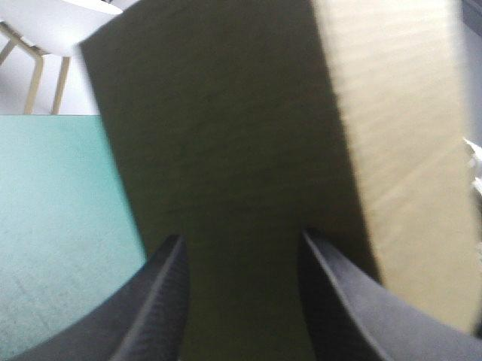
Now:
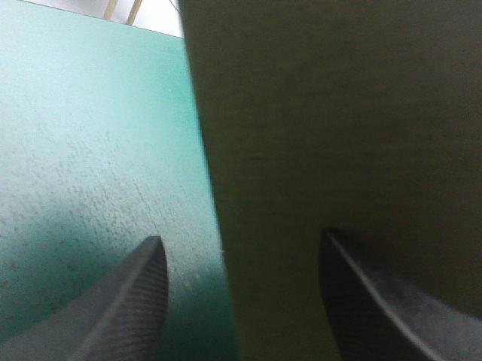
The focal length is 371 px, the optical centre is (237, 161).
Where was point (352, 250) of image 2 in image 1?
on the gripper
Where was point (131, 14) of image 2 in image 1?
[55, 101]
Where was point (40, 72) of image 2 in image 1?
out of view
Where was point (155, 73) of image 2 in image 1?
[44, 155]
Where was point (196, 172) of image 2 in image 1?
[97, 245]
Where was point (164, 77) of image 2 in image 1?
[55, 157]
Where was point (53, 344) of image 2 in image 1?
on the gripper
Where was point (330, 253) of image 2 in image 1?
on the gripper
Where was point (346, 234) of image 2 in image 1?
on the gripper
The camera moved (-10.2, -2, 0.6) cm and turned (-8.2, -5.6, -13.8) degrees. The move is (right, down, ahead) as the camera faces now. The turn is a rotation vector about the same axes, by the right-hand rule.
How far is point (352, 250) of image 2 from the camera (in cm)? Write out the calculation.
Match in image 1: it moves with the camera, so can't triangulate
Estimated depth ≈ 9.9 cm
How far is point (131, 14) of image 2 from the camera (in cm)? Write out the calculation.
Match in image 1: (55, 101)
Lens distortion: small
Without the rotation = (55, 101) rotated by (8.2, 5.6, 13.8) degrees = (117, 11)
Disparity in x = 117 - 131 = -14 px
Pixels from centre = 117 - 237 = -120 px
Depth = (focal length · move right - pixels from centre · move ahead) / disparity = (371 · (-10.2) - (-120) · 0.6) / (-14) = (-3784.2 - (-72)) / (-14) = -3712.2 / (-14) = 265.2 cm
